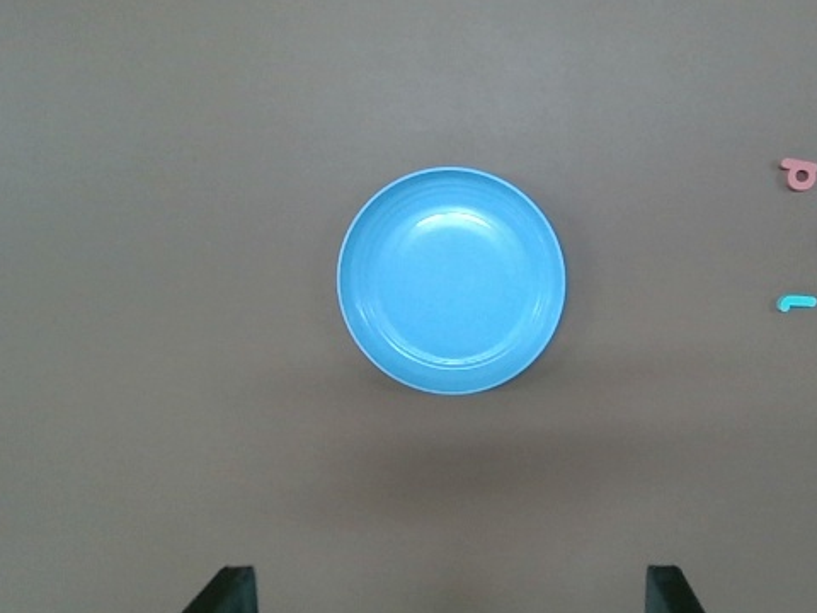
> Work out how the tool tip must move in its own frame to touch the blue plate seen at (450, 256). Reply in plain English.
Estimate: 3.1 cm left, 9.1 cm up and 43.1 cm forward.
